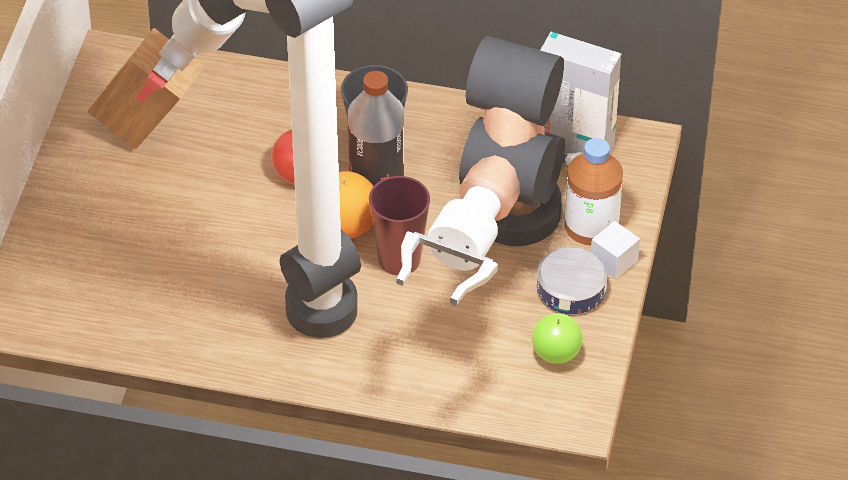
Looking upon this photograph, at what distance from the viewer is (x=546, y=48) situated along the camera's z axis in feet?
12.45

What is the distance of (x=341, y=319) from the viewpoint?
3.69m

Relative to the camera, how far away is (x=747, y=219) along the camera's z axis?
4852 mm

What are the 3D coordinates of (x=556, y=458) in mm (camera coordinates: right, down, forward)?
(156, 257, 3617)

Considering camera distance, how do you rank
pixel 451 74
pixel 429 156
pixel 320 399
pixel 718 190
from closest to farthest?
pixel 320 399 < pixel 429 156 < pixel 451 74 < pixel 718 190

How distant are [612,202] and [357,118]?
32.8 cm

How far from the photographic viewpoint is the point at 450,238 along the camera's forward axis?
3.54 meters

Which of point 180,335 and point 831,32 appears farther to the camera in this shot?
point 831,32

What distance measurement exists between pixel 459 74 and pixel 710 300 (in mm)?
611

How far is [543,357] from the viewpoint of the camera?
3668mm

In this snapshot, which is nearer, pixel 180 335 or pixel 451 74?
pixel 180 335

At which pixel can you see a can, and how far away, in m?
(571, 280), 3.728 m

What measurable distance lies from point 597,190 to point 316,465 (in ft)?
1.84

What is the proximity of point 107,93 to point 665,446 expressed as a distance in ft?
3.80

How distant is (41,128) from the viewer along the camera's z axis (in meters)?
3.90

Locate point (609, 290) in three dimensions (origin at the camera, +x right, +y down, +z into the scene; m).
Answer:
(0.227, 0.062, 3.764)

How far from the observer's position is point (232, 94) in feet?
13.04

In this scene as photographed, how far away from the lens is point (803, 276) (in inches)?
188.02
